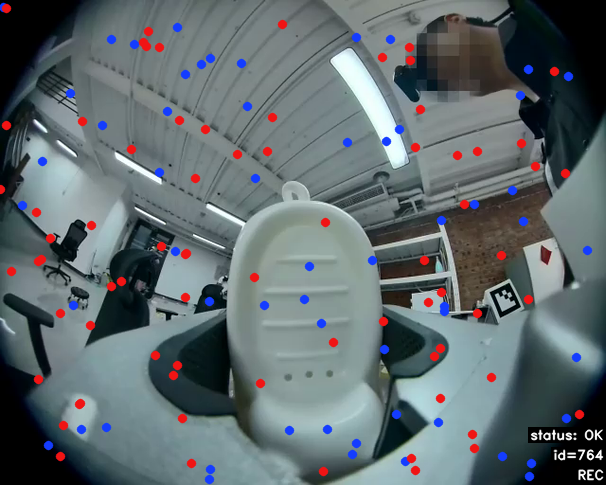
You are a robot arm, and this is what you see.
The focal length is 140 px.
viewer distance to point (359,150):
5 feet
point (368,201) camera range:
6 feet
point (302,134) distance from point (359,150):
2 feet
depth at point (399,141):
3 feet
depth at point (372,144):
5 feet
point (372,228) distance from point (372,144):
4 feet
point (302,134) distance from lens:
5 feet
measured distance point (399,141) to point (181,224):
19 feet
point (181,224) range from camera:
13 feet
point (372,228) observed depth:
8 feet
